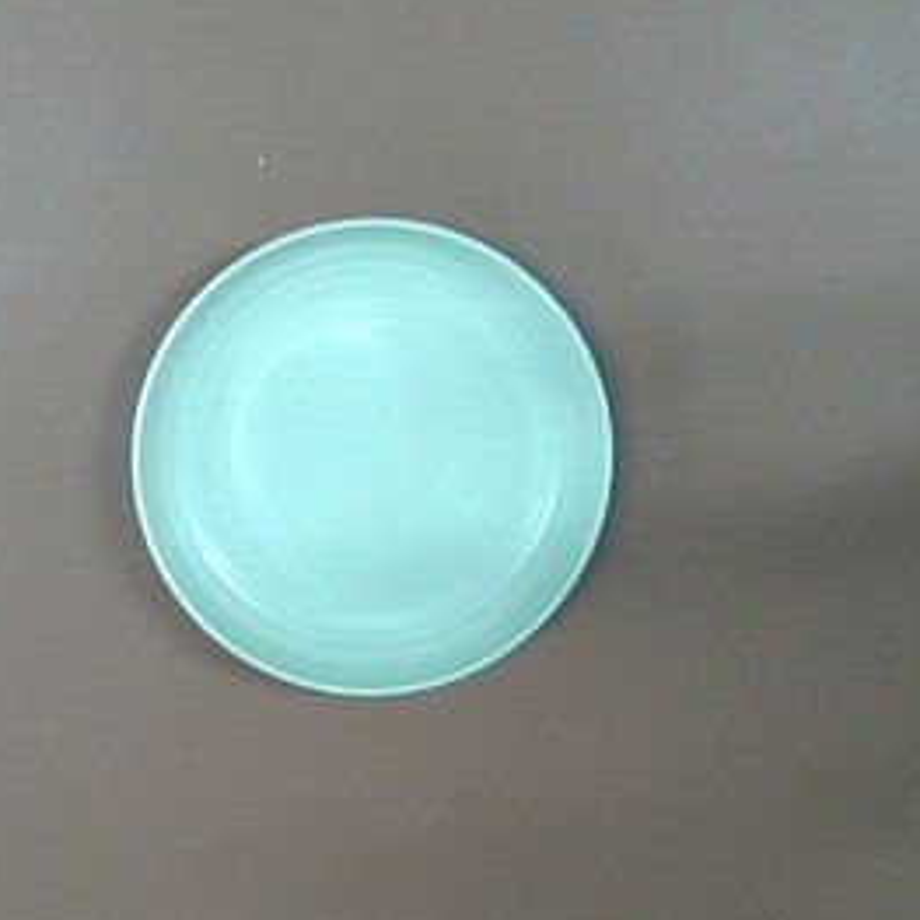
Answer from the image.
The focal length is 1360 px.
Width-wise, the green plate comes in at 18.5 cm.
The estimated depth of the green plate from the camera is 54.0 cm.
